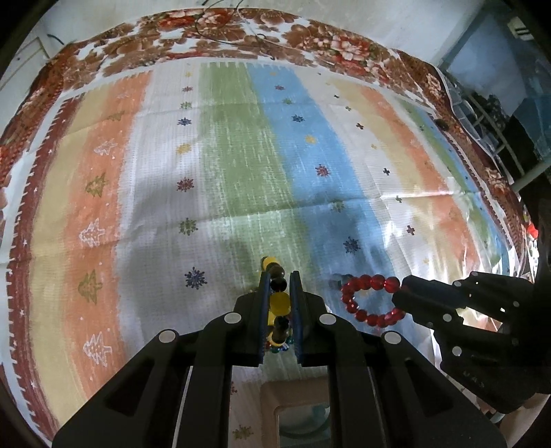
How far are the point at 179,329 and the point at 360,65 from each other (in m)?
0.929

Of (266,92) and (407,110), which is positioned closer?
(266,92)

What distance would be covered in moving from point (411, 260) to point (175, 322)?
32.7 cm

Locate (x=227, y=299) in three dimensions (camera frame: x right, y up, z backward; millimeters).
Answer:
(-52, -73, -201)

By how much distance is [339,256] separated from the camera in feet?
0.828

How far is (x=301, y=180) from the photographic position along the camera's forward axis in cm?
28.2

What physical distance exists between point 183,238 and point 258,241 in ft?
0.273

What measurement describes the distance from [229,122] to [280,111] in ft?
0.324

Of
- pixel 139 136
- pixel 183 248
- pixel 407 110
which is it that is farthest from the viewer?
pixel 407 110

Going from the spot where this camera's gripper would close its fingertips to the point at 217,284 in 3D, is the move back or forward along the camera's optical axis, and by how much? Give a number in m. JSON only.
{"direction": "forward", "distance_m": 0.075}

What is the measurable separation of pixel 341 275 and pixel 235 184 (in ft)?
0.562

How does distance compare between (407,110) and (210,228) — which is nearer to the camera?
(210,228)

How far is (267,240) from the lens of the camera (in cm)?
23.8

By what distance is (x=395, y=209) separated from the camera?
1.026 feet

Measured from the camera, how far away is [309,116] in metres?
0.350

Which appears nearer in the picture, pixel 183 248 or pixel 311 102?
pixel 183 248

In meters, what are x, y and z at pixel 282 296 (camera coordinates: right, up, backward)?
(0.002, -0.039, -0.118)

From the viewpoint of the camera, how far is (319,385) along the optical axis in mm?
162

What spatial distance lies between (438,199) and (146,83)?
678 mm

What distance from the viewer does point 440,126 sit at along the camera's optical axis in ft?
2.036

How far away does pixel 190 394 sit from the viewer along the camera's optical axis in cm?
4.1

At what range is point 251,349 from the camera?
0.221 feet

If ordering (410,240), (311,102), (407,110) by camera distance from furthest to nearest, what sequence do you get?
(407,110), (311,102), (410,240)

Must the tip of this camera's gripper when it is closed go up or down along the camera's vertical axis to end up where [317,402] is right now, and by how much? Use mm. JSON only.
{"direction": "down", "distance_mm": 100}

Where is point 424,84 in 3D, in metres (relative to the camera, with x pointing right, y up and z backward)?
(0.739, 0.726, -0.698)

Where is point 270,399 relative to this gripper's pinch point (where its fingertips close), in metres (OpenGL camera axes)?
(-0.007, -0.116, -0.011)

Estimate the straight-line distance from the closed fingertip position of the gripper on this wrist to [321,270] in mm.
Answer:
121
